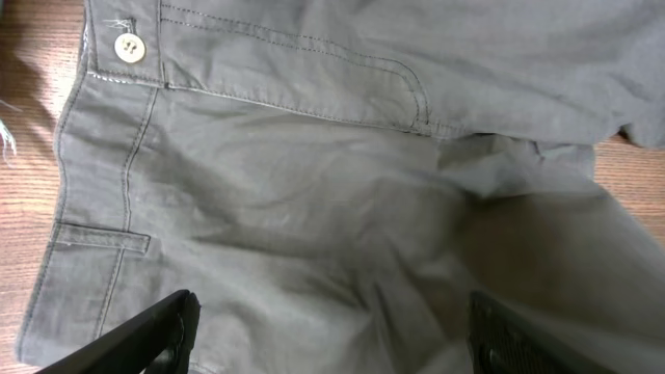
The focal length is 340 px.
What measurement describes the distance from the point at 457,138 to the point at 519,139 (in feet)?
0.176

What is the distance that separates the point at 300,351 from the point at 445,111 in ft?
0.663

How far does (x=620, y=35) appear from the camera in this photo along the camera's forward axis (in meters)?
0.260

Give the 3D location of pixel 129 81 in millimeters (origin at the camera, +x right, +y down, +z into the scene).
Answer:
(-115, -60, 188)

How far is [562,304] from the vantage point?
0.211 m

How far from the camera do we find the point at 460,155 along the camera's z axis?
244 mm

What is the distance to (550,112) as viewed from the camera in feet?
0.842

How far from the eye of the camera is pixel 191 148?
0.208 metres

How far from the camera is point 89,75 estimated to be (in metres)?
0.182

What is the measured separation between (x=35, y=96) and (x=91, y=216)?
73mm

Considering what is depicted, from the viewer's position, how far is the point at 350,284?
0.245m

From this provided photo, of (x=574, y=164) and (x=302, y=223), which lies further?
(x=574, y=164)

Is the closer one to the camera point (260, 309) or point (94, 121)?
point (94, 121)

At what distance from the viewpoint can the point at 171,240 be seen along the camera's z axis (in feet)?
0.712

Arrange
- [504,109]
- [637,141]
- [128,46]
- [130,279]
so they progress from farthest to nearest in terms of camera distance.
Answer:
[637,141] → [504,109] → [130,279] → [128,46]

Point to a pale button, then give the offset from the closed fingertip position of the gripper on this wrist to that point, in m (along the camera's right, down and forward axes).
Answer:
(127, 47), offset (-0.111, -0.110, 0.086)

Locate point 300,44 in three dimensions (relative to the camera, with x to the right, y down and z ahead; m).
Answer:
(-0.021, -0.090, 0.210)

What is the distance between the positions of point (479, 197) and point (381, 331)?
12.5 cm
